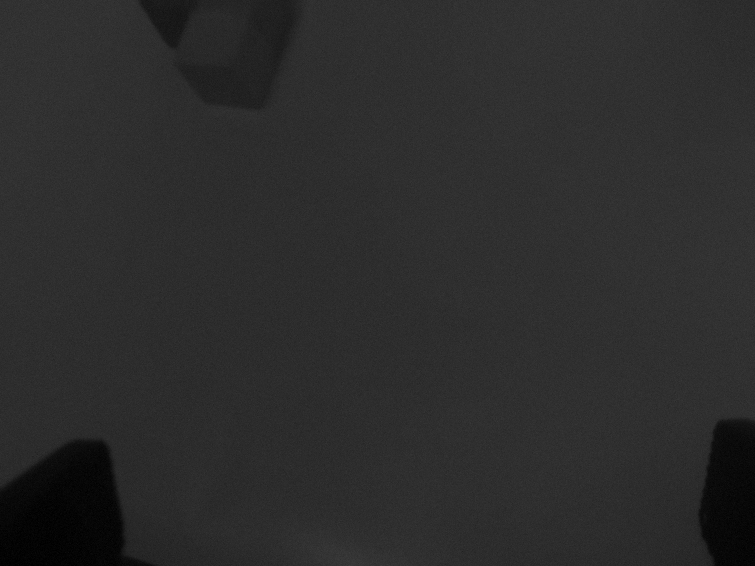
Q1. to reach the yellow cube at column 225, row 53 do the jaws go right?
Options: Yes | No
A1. No

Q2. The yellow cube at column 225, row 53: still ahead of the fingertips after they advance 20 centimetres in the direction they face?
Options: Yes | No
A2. Yes

